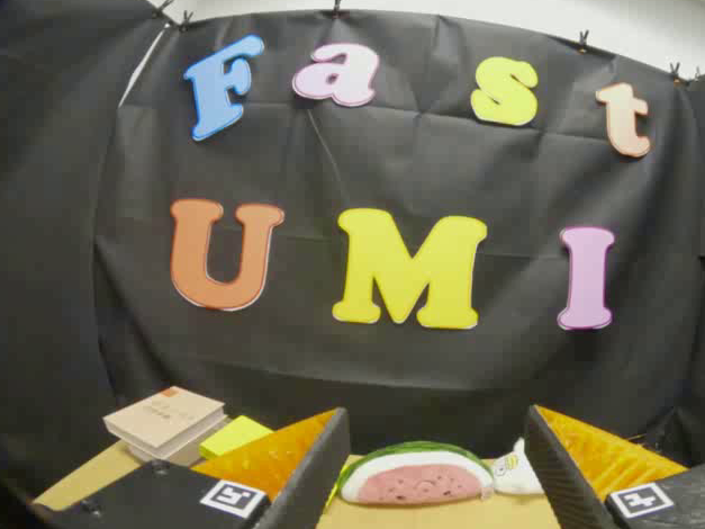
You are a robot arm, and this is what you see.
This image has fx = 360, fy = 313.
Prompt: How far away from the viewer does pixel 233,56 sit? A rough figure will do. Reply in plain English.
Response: I'd estimate 879 millimeters.

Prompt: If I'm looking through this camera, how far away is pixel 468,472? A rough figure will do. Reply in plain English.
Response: Approximately 552 millimeters.

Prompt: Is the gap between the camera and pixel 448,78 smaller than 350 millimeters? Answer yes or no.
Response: no

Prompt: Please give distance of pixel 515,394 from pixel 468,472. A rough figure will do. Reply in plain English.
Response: Around 311 millimeters.

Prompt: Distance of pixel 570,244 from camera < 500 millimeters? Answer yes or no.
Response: no

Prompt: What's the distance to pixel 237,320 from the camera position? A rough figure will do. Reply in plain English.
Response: Estimated at 873 millimeters.

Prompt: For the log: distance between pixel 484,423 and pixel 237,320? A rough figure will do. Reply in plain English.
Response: It comes to 680 millimeters.

